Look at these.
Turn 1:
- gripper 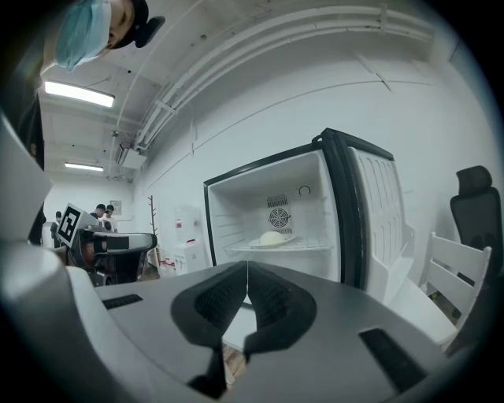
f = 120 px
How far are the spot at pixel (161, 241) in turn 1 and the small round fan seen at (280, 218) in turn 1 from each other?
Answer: 2.6 metres
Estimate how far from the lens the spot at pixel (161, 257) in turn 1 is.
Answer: 2.0 metres
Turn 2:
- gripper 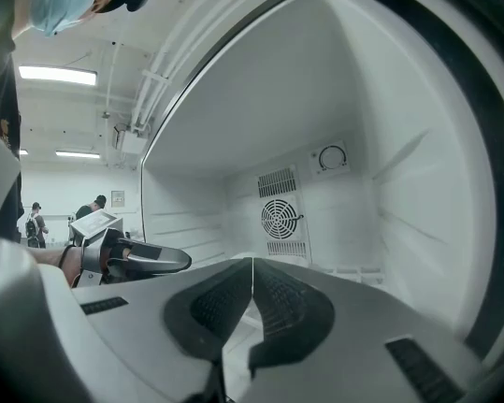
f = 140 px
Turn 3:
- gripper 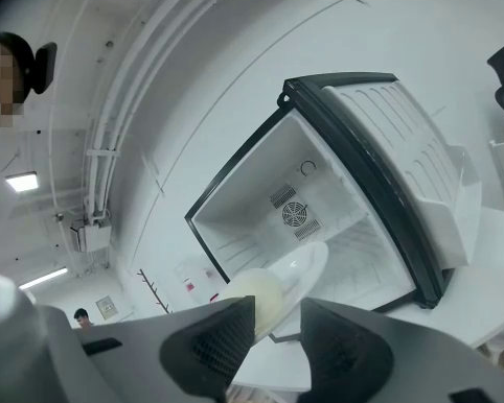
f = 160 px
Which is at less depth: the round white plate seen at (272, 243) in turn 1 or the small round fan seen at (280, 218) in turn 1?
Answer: the round white plate
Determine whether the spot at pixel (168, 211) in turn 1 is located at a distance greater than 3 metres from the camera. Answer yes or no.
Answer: no
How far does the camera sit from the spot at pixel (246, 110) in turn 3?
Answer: 1.1 metres
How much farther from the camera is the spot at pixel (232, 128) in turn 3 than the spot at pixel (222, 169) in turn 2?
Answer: 0.8 metres
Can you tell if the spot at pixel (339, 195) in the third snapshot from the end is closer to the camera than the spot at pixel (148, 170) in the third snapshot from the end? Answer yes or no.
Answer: yes
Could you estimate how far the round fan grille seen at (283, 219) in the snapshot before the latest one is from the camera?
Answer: 0.3 metres
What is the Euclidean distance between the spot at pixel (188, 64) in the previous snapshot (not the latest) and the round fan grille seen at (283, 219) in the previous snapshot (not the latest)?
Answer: 2.2 metres
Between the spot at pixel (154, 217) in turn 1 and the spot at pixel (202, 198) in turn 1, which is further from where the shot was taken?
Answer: the spot at pixel (154, 217) in turn 1
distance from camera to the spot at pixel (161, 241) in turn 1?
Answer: 2.1 metres
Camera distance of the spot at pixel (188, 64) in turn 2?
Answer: 1.2 metres
